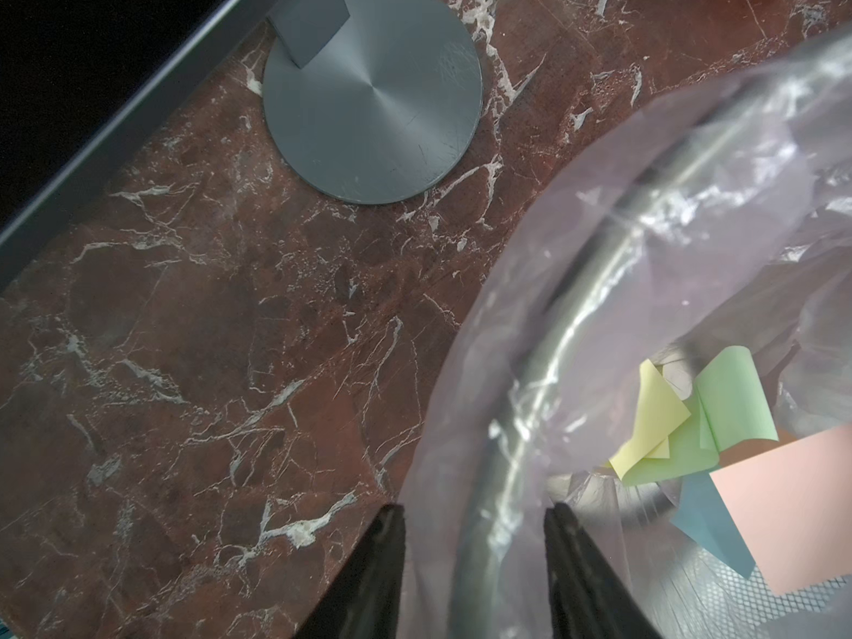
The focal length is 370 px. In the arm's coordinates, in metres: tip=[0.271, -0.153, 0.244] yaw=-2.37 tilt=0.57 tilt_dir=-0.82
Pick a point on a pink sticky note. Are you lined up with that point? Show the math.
Pink sticky note: at (828, 512)
Where the gripper would land: (473, 518)
Error right in the picture ≈ 0.167 m
Error up in the picture ≈ -0.030 m
Picture right, in the arm's axes = (cos(yaw), sin(yaw)) = (cos(-2.37), sin(-2.37)) = (-0.717, -0.697)
Picture up, in the arm's axes = (-sin(yaw), cos(yaw)) = (0.697, -0.717)
Move = error right × picture right + error up × picture up = 0.167 × (-0.717, -0.697) + (-0.030) × (0.697, -0.717) = (-0.141, -0.095) m
Goal = tip + move = (0.271, -0.153) + (-0.141, -0.095) = (0.130, -0.248) m
Length of the move = √((-0.141)² + (-0.095)²) = 0.170 m
Lined up (within 0.02 m)? 0.170 ≥ 0.02, so no
